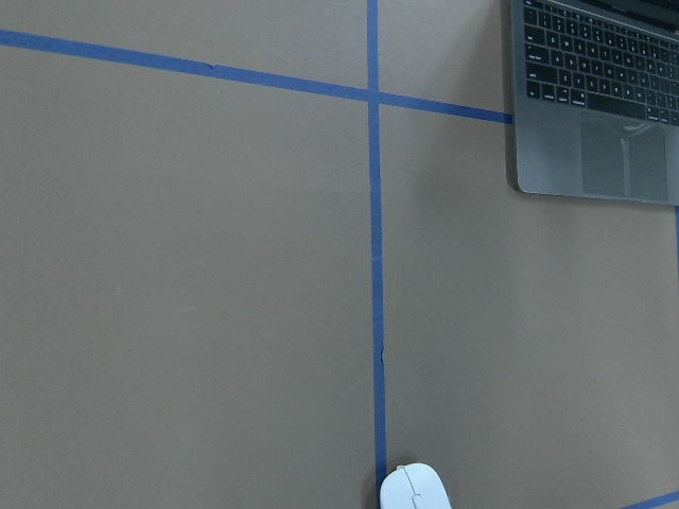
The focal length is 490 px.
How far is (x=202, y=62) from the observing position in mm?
359

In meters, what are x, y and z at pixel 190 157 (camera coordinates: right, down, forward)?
(-0.106, -0.071, 0.352)

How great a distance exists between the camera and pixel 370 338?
0.400 metres

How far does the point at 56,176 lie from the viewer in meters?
0.318

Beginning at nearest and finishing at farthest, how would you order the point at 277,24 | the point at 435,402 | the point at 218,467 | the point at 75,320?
the point at 75,320 → the point at 218,467 → the point at 277,24 → the point at 435,402

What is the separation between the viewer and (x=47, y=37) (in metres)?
0.320

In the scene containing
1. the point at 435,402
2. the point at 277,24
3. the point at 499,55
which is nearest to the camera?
the point at 277,24

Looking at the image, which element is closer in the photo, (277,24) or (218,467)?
(218,467)

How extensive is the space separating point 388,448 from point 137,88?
1.089 ft

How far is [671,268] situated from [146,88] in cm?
56.8

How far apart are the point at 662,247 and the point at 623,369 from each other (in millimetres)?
149

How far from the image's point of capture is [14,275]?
305mm

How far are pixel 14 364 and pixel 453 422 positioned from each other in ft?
1.093

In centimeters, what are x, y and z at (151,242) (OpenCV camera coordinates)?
(-12.9, -1.0, 33.8)

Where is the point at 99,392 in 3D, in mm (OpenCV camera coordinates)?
(-156, 89, 320)

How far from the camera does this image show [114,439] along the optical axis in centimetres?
32.2

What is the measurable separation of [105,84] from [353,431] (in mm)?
311

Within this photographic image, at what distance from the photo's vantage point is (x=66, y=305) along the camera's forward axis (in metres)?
0.316

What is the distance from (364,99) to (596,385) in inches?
14.42

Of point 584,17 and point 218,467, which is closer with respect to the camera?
point 218,467

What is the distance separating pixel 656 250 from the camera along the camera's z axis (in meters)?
0.547

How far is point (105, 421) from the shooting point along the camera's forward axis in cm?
32.0
